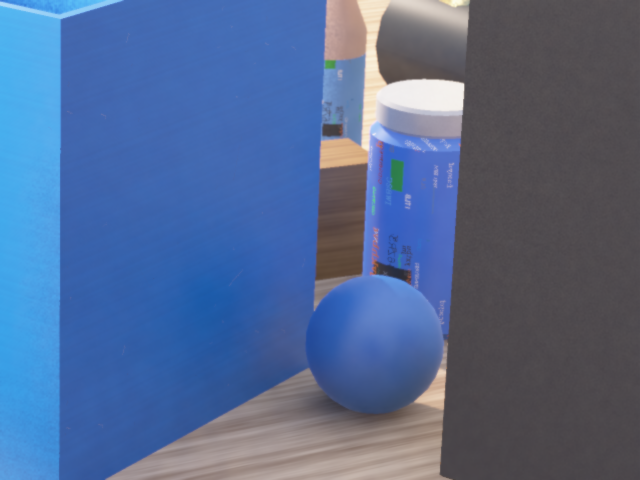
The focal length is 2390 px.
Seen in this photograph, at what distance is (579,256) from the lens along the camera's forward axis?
2.781 feet

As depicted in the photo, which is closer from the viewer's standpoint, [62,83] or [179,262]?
[62,83]

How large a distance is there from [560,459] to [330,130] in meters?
0.61

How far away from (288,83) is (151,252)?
11.9cm

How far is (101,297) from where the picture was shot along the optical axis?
104.4 centimetres

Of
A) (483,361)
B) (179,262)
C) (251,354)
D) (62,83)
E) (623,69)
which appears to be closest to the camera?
(623,69)

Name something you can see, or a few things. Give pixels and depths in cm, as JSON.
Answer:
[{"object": "ball", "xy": [374, 344], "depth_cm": 112.0}]

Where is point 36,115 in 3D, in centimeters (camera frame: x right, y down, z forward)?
(-11.8, -5.2, 99.9)

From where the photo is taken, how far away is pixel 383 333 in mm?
1120

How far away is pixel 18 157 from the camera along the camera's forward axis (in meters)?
1.01

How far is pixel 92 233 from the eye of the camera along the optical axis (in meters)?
1.03

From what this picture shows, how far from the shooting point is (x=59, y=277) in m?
1.02

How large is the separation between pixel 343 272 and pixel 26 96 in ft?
1.20

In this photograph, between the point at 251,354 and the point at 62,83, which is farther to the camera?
the point at 251,354

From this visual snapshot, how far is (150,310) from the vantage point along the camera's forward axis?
1078 mm

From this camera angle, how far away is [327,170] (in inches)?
51.36

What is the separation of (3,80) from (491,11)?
25.3 centimetres

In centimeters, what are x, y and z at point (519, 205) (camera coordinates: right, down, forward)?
(7.1, -1.2, 85.6)
